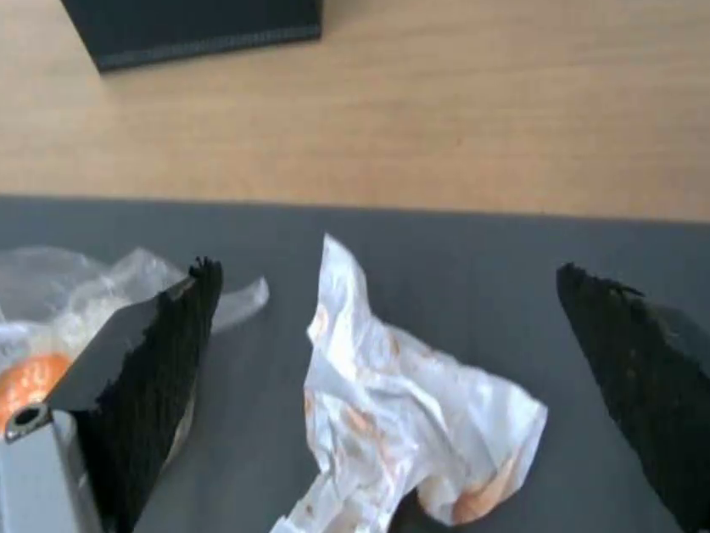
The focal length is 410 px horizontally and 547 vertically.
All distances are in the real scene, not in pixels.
- measured distance point <167, 323> to point <145, 70>: 32.4 centimetres.
- estimated 3D distance, point <535, 53> to point <220, 89>: 23.8 centimetres.
- point <632, 61> distance from lens: 28.2 centimetres.
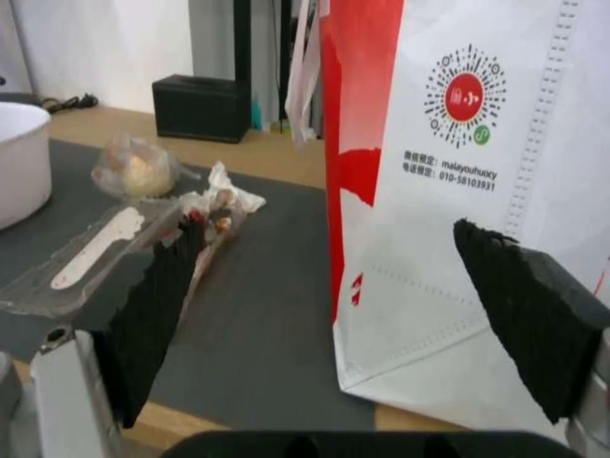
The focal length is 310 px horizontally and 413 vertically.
- measured distance point <180, 285> to point <293, 423>: 19.0 centimetres.
- estimated 3D distance, point <558, 321> to point <474, 175>: 13.2 centimetres.
- point <180, 285> distance from lens: 10.3 centimetres.
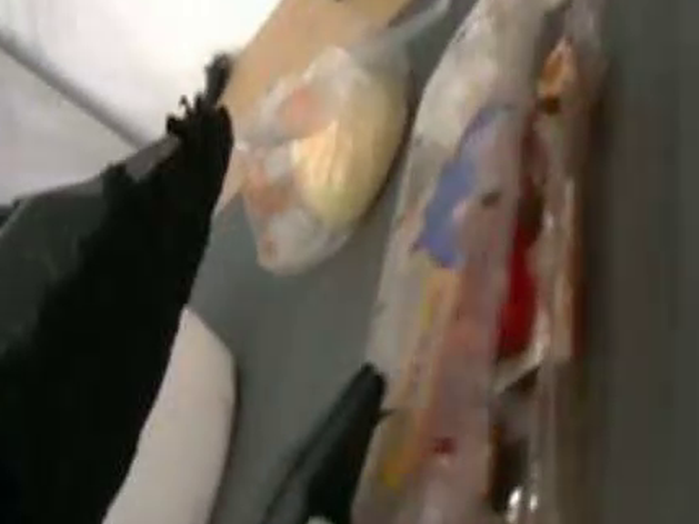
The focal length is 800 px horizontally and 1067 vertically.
- measured distance point <525, 510> to point <177, 44>: 88.1 centimetres.
- estimated 3D distance, point <273, 425> to point <15, 4>: 79.3 centimetres.
- point <605, 394> distance from lens: 24.8 centimetres.
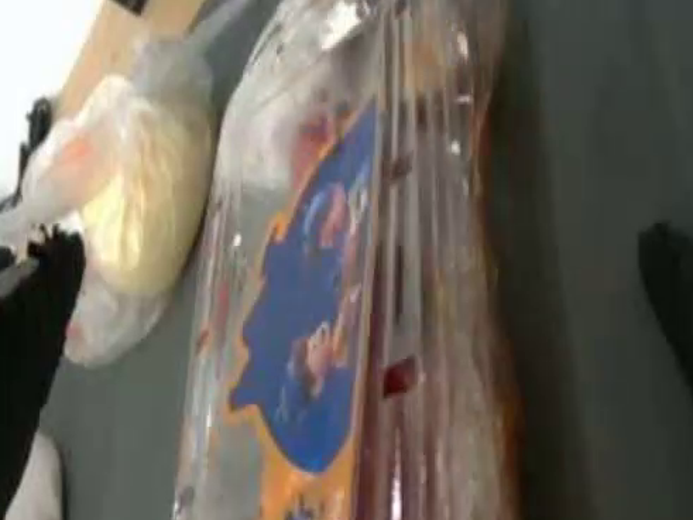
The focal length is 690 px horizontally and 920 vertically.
- measured distance point <21, 127> to point <308, 44>: 77.6 centimetres.
- estimated 3D distance, point <76, 151> to point <203, 9>: 12.4 centimetres.
- point <76, 151> distance from lens: 29.0 centimetres.
